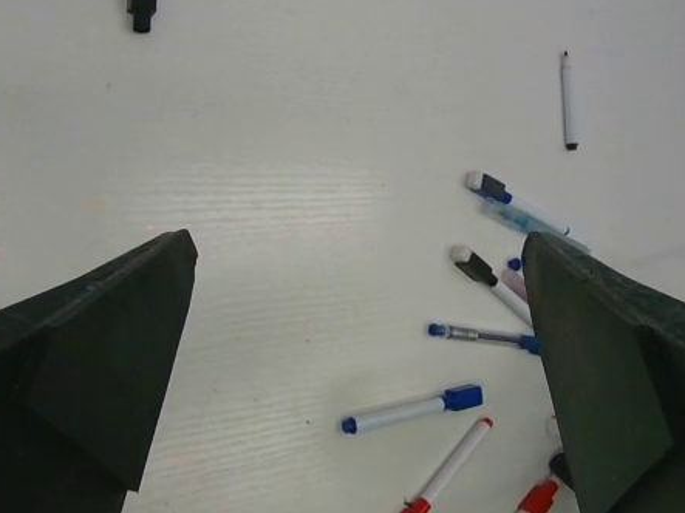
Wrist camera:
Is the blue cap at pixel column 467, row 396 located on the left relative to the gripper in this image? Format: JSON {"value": false}
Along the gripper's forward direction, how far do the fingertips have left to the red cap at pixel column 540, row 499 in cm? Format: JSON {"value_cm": 0.8}
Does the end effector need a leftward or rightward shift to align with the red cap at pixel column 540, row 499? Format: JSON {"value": "right"}
